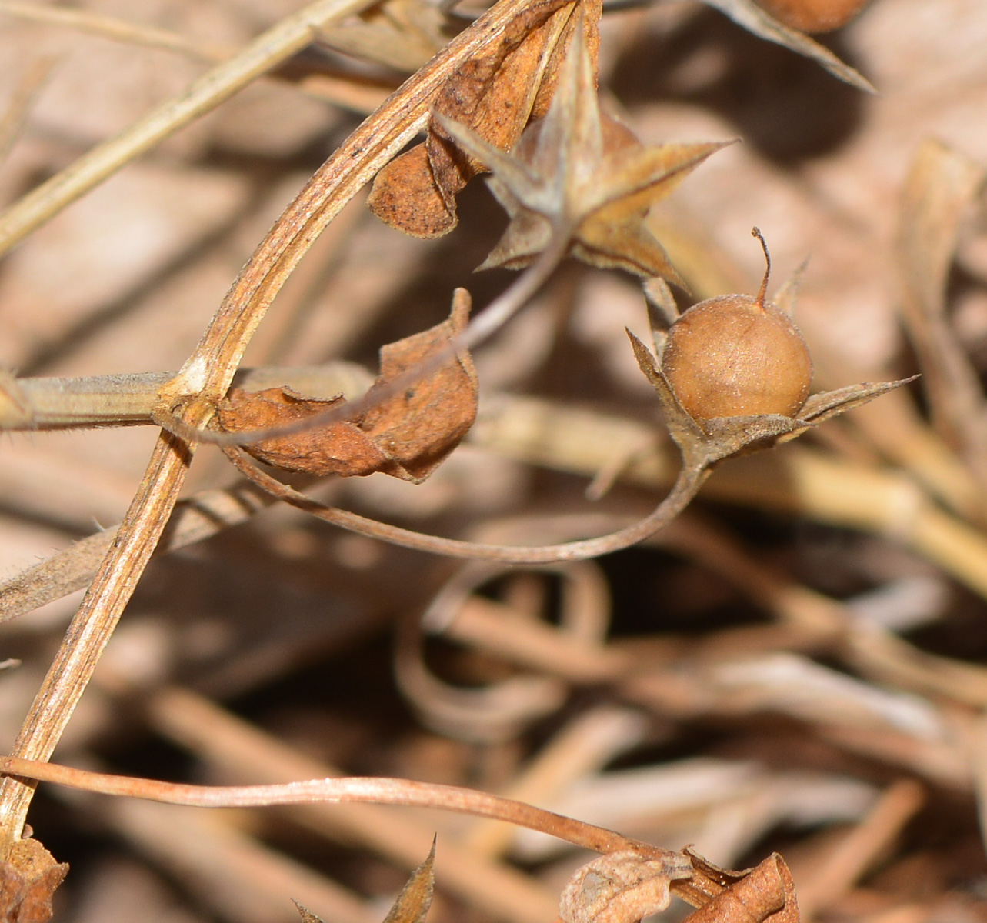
From the viewpoint of this photo, the curled dry leaf @ (381,427) is two inches away.
